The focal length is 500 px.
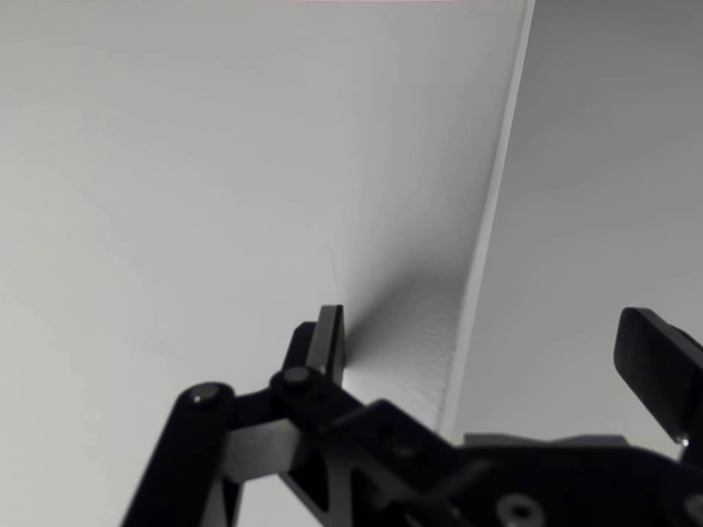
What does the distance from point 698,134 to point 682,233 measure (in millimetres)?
223

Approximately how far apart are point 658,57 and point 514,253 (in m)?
0.559

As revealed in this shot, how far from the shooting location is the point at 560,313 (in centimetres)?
55.8

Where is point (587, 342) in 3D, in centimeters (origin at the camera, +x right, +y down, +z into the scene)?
(26.5, 8.9, 54.7)

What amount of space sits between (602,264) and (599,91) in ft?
1.077

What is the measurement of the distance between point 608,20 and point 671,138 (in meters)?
0.276

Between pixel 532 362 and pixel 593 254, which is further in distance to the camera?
pixel 593 254

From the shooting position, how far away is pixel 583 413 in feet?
1.660

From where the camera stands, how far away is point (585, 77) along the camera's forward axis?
0.780 m

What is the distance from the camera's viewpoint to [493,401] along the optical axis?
0.496 m

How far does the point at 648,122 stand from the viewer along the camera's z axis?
29.69 inches

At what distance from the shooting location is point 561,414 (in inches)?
19.70

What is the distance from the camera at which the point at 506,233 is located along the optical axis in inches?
23.58

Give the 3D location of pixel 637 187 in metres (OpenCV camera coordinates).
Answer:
(0.400, -0.106, 0.679)

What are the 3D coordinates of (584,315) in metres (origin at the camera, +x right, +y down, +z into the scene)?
(0.267, 0.060, 0.562)

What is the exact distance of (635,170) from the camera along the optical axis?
69.5cm

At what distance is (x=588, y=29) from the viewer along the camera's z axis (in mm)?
847

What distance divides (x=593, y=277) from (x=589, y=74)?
387 millimetres

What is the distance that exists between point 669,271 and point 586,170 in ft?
0.562
